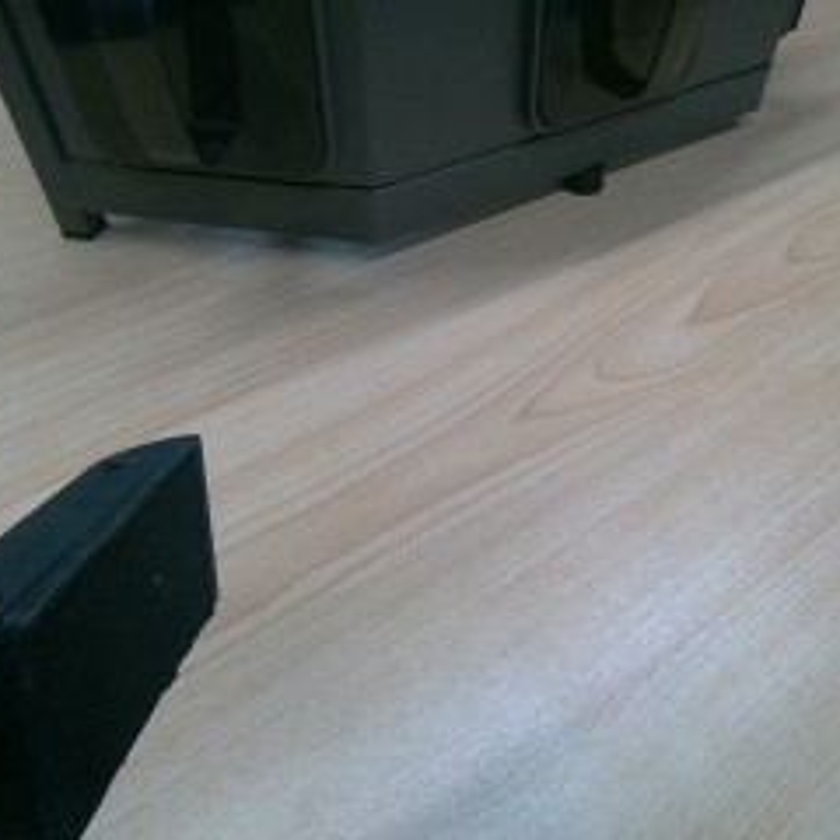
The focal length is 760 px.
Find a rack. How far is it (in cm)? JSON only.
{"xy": [390, 106], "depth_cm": 21.8}
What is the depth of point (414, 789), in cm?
13.7
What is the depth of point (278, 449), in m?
0.198
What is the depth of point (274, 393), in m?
0.213
